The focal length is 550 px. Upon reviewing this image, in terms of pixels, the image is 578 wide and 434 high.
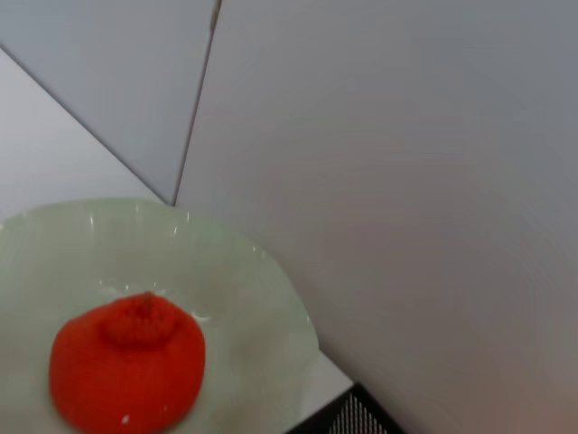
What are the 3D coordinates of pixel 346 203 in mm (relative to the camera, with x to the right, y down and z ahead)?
(35, -10, 369)

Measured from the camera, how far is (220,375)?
1.193ft

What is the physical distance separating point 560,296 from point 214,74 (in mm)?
281

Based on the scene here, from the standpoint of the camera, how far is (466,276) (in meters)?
0.326

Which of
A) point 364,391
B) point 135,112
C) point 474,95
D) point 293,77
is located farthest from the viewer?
point 135,112

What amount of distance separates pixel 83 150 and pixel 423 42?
1.170 ft

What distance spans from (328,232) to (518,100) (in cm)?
15.6

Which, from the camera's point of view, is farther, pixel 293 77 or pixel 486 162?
pixel 293 77

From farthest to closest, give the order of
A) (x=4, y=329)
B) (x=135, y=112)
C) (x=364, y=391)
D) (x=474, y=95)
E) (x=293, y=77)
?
1. (x=135, y=112)
2. (x=293, y=77)
3. (x=4, y=329)
4. (x=474, y=95)
5. (x=364, y=391)

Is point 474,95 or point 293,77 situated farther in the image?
point 293,77

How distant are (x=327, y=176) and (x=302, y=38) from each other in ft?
0.299

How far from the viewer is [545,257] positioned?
0.964 ft

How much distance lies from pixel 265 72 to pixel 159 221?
0.134 metres

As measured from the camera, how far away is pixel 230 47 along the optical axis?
0.399m

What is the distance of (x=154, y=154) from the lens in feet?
1.626

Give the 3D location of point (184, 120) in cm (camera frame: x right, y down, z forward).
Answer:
(-9.2, -8.1, 45.6)

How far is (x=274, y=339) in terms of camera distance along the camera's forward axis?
36.9 centimetres

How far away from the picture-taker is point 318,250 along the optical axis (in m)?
0.397

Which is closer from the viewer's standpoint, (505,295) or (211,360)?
(505,295)

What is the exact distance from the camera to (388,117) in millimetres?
330

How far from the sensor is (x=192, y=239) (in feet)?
1.342

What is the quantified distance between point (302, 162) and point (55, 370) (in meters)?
0.201

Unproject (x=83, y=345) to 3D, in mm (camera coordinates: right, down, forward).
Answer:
(-114, 69, 299)
